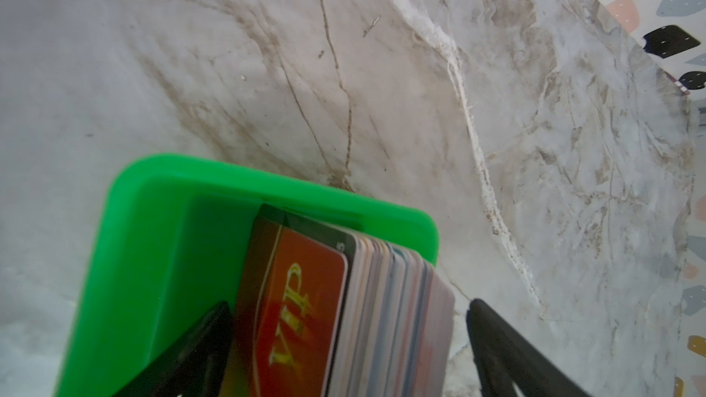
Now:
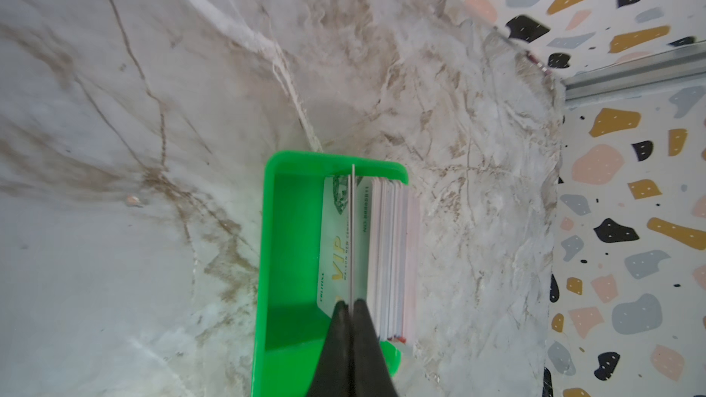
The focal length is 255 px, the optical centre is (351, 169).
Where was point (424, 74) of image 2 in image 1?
[577, 85]
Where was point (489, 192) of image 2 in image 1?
[627, 226]
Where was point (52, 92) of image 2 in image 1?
[258, 76]
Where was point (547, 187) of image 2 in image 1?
[678, 226]
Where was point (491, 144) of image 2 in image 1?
[631, 171]
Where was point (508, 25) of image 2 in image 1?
[646, 36]
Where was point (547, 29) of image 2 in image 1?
[696, 43]
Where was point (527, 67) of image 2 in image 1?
[667, 85]
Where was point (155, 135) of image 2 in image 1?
[343, 133]
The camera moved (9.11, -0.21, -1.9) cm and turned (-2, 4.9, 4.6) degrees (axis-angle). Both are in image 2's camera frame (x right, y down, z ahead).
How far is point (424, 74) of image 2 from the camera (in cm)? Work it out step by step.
In image 1: (577, 85)
Lens distortion: small
With the camera's turn undone = (577, 85) rotated by (2, -4.9, -4.6) degrees = (536, 65)
Parallax in x = 536 − 424 = 112 px
Pixels from centre = 536 − 351 = 185 px
Depth = (focal length × move right − pixels from centre × move ahead) ÷ parallax = (255 × 9.11 − 185 × (-1.9)) ÷ 112 = (2323.05 − (-351.5)) ÷ 112 = 2674.55 ÷ 112 = 23.9 cm
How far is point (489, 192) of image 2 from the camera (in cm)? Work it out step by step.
In image 1: (627, 226)
Lens distortion: small
With the camera's turn undone = (627, 226) rotated by (2, -4.9, -4.6) degrees = (585, 193)
Parallax in x = 585 − 489 = 96 px
Pixels from centre = 585 − 351 = 234 px
Depth = (focal length × move right − pixels from centre × move ahead) ÷ parallax = (255 × 9.11 − 234 × (-1.9)) ÷ 96 = (2323.05 − (-444.6)) ÷ 96 = 2767.65 ÷ 96 = 28.8 cm
